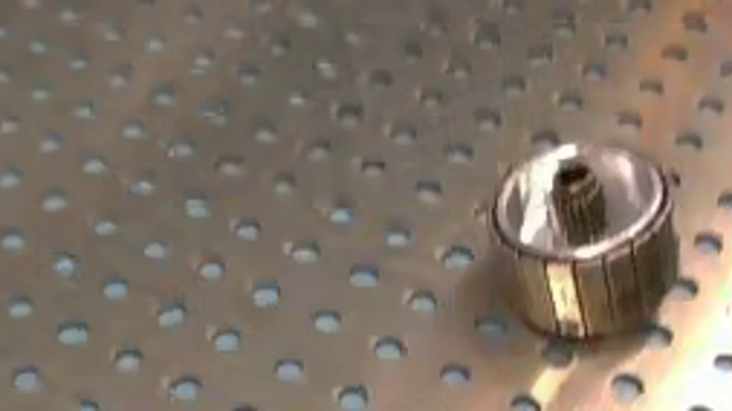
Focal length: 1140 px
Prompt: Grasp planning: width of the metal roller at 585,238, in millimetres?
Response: 35 mm.

